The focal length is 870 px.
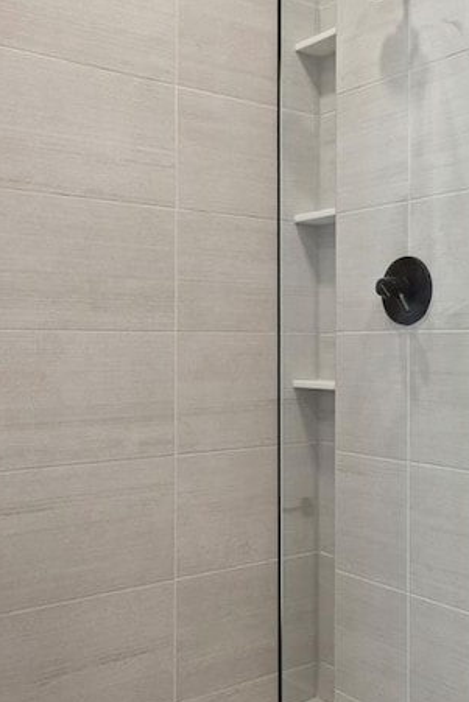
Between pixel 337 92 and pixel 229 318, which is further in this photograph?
pixel 229 318

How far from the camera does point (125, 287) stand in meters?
1.97

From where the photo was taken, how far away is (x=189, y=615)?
2.07m

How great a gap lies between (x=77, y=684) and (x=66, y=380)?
653 mm

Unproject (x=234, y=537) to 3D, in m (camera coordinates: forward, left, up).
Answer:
(2.14, 0.00, -0.46)

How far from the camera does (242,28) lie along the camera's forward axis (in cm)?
213

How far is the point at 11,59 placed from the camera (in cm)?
181

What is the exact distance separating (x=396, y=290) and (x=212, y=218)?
880 mm

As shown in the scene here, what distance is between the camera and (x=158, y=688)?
203cm

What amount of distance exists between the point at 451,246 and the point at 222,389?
2.91 ft

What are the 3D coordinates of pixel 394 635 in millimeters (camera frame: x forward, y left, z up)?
(1299, -243, -431)

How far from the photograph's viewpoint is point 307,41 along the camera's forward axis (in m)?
1.11

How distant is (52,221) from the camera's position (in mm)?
1870

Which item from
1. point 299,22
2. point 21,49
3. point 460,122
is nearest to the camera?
point 299,22

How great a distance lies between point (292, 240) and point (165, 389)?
0.97 metres

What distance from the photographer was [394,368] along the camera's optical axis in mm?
1294

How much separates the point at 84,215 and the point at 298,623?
109 centimetres

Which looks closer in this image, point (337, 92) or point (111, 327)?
point (337, 92)

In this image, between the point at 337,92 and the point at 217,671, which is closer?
the point at 337,92

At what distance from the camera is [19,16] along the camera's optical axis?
182 centimetres

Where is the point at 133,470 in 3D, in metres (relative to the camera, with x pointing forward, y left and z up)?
(1.99, 0.22, -0.27)

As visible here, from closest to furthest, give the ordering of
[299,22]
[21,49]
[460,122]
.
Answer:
[299,22], [460,122], [21,49]

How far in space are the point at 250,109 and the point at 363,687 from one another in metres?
1.40
